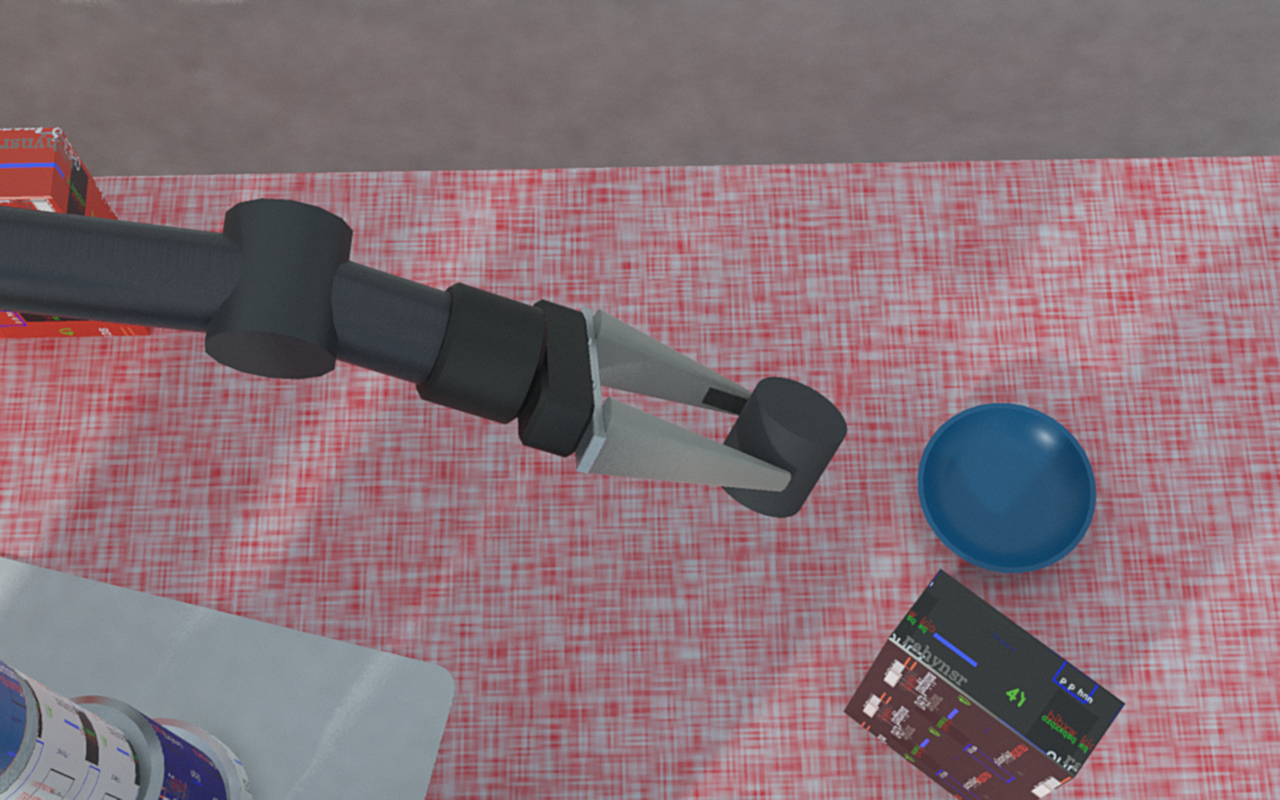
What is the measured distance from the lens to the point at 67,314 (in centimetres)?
70.9

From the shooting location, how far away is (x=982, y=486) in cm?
90.5

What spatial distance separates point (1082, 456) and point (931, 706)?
210 mm

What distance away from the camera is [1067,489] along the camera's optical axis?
35.45 inches

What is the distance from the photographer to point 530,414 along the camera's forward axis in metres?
0.74

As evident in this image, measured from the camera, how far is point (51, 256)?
69.3 cm

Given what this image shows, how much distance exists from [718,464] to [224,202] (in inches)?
14.30

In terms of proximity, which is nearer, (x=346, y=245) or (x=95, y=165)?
(x=346, y=245)

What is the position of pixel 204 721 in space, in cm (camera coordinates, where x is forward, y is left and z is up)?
(86.7, 22.0, -16.2)

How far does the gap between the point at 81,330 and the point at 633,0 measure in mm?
422

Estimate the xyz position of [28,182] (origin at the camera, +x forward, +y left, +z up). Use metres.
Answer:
(0.788, 0.280, 0.100)

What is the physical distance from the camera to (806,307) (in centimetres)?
94.6

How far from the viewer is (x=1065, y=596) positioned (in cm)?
88.9

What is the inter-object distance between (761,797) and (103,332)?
431 mm

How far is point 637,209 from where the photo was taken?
0.97 meters

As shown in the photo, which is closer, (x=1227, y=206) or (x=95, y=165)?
(x=1227, y=206)

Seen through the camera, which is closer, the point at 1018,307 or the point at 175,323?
the point at 175,323
